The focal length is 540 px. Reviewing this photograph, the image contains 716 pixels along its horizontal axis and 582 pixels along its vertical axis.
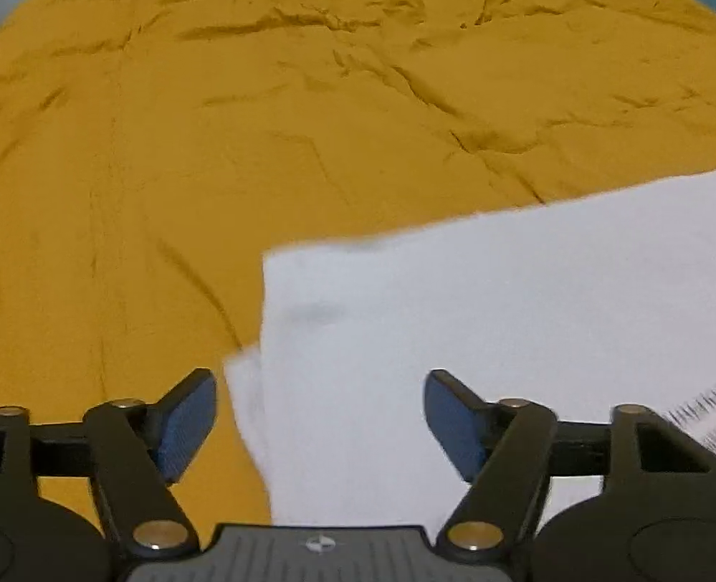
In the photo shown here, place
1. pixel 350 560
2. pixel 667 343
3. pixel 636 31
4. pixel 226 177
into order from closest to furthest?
pixel 350 560 < pixel 667 343 < pixel 226 177 < pixel 636 31

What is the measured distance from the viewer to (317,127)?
518mm

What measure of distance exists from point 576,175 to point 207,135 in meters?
0.365

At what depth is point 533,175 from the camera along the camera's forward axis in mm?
441

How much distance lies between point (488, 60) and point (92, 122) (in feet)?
1.629

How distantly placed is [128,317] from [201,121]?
0.284 meters

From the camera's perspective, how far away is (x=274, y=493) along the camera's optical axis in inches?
10.00

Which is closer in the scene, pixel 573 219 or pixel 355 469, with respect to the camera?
pixel 355 469

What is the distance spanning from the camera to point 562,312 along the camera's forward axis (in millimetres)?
333

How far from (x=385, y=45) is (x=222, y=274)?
43.8 cm

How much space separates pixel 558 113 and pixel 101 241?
1.516 ft

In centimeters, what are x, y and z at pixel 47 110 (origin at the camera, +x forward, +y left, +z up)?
(62.2, 42.8, 24.7)

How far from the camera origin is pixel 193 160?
1.609 ft

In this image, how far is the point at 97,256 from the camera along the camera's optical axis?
0.398 metres

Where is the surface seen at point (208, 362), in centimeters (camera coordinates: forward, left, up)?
(32.6, 9.3, -4.6)

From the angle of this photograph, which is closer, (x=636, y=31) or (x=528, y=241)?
(x=528, y=241)

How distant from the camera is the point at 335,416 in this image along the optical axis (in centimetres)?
28.7

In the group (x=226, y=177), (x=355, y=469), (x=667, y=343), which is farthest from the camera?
(x=226, y=177)

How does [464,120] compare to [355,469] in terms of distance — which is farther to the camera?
[464,120]

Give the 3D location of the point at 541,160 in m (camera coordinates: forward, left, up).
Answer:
(0.457, -0.168, 0.116)

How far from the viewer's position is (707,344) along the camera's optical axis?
0.992 feet

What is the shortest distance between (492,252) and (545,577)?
33.4cm

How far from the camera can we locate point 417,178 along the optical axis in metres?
0.452
